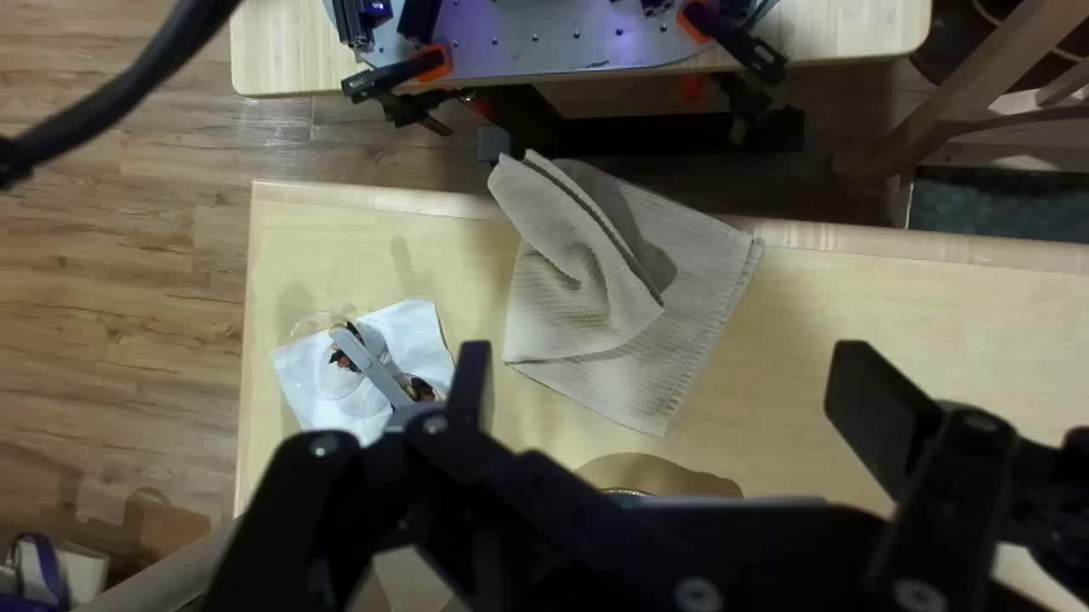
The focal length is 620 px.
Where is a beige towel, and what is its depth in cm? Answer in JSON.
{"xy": [633, 269], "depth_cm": 56.7}
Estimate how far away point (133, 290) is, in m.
1.71
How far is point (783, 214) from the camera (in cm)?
128.9
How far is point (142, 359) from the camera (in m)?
1.72
